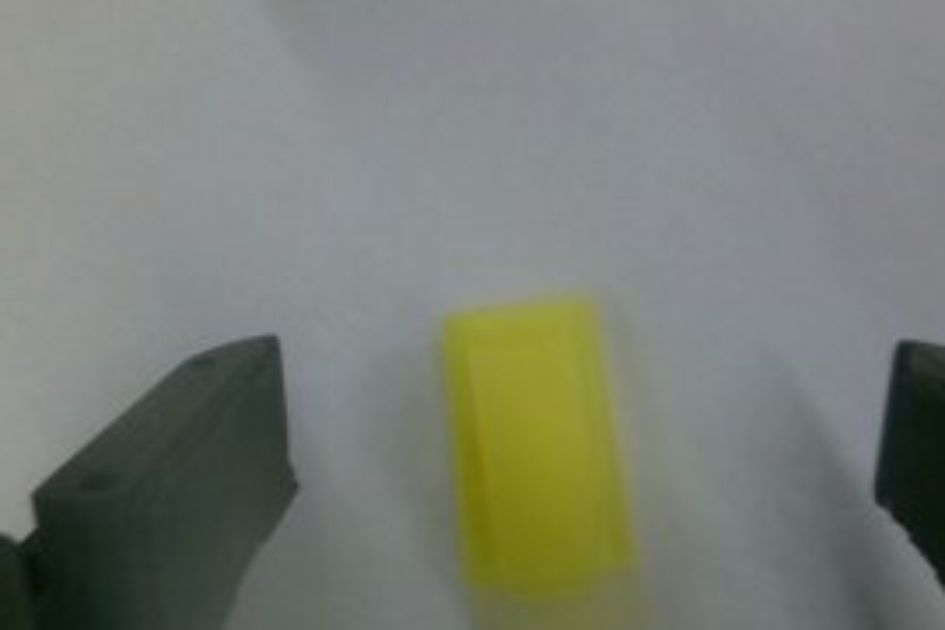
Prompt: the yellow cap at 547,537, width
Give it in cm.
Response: ~2.4 cm

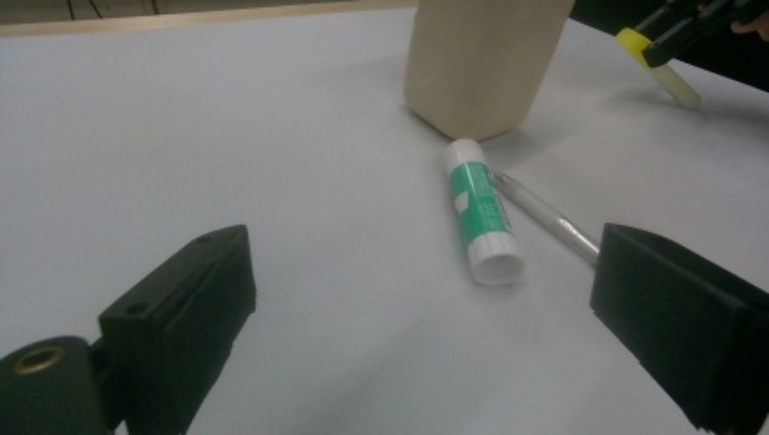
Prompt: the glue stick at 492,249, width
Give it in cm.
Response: ~2.2 cm

